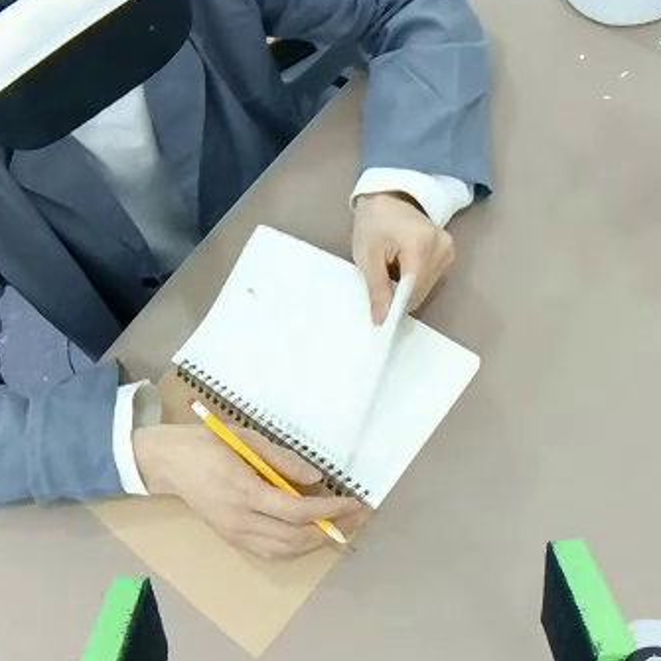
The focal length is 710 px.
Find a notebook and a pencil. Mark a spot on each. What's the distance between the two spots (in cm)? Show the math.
Notebook: pixel (287, 356), depth: about 57.3 cm
Pencil: pixel (214, 421), depth: about 53.9 cm
Offset in the image plane: about 7.4 cm
Depth offset = 57.3 - 53.9 = 3.4 cm
Distance = sqrt(offset in the image plane^2 + depth offset^2) = sqrt(7.4^2 + 3.4^2) = 8.1 cm
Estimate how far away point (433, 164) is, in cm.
55.5
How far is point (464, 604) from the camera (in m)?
0.481
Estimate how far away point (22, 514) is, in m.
0.577
